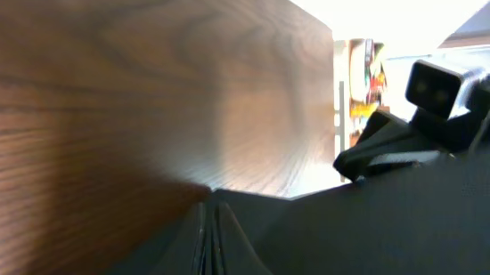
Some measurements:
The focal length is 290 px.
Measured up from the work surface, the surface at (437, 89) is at 0.199 m.
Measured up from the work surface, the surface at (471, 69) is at 0.218 m.
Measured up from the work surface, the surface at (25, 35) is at 0.000 m.
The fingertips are 0.116 m off the work surface.
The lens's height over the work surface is 0.168 m.
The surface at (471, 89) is 0.218 m above the work surface.
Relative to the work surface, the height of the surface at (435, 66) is 0.198 m.
